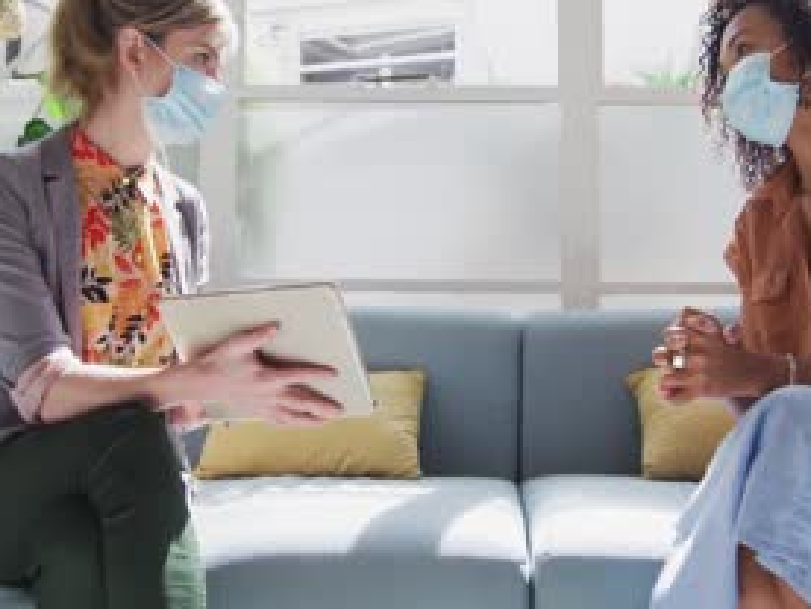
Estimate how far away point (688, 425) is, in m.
2.06
